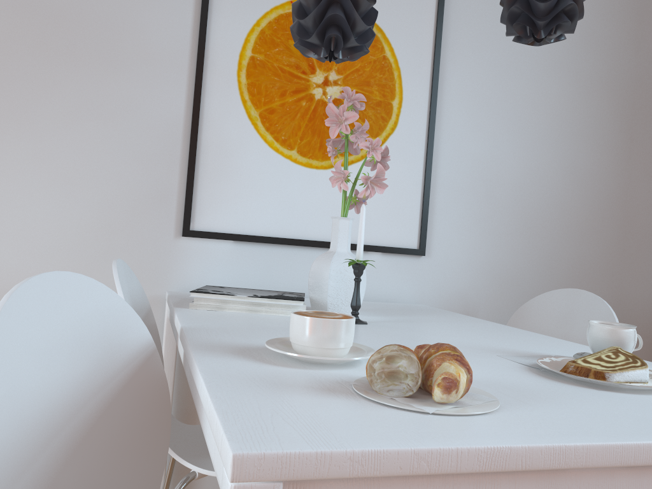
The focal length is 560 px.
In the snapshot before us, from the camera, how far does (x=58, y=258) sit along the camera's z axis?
5.21 feet

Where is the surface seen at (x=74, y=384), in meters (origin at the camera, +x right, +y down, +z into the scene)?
(-0.32, 0.20, 0.76)

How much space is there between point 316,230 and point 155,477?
103 centimetres

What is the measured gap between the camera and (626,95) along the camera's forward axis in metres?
2.15

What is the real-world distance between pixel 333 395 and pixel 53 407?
36 cm

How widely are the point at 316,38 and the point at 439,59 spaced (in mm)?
977

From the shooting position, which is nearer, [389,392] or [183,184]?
[389,392]

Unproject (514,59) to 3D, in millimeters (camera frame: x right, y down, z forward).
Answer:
(731, -635, 2005)

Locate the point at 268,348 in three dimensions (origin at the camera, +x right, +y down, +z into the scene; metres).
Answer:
(-0.06, 0.17, 0.86)

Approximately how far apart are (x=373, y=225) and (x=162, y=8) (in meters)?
0.92

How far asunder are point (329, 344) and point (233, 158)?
1054mm

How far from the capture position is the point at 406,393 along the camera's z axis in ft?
2.03

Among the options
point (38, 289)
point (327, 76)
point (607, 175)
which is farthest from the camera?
point (607, 175)

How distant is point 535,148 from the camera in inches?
80.0

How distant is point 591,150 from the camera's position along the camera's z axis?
210 cm

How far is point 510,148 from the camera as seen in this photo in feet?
6.57

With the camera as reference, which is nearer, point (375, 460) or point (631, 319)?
point (375, 460)

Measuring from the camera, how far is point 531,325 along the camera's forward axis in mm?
1791

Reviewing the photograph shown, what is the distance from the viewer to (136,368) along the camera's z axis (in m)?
0.91

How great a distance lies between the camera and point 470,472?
48cm

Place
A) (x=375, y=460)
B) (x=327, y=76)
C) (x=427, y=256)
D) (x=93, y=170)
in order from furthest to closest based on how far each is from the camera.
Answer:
(x=427, y=256) → (x=327, y=76) → (x=93, y=170) → (x=375, y=460)

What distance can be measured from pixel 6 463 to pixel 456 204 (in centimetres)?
163

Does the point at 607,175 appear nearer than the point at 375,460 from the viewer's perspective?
No
